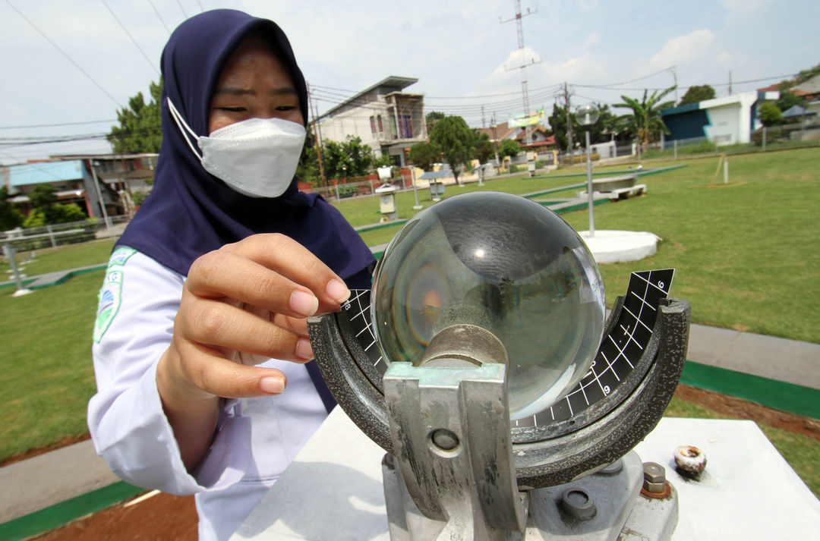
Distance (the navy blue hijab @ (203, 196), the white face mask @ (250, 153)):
8.9 centimetres
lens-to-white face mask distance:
64.5 centimetres
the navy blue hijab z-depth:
67.1 centimetres
